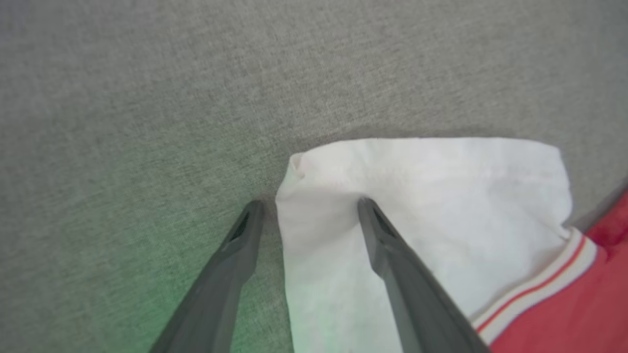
Query: What's the z-distance of pixel x=299, y=54 from the camera?
(A) 0.115 metres (B) 0.016 metres (C) 0.031 metres (D) 0.060 metres
Result: A
Query: Work out how far pixel x=307, y=189 is from the camera's viewpoint.
(A) 0.103 metres (B) 0.056 metres (C) 0.030 metres (D) 0.016 metres
Result: A
Query: what's the real distance pixel x=125, y=172 to pixel x=228, y=163
(A) 0.042 metres (B) 0.026 metres
Result: A
Query: Pixel x=307, y=189 to pixel x=423, y=36, how far?
(A) 0.198 metres (B) 0.100 metres (C) 0.071 metres (D) 0.140 metres
Result: B
Query: Is pixel x=125, y=172 more in the foreground than pixel x=423, y=36?
(A) Yes (B) No
Result: A
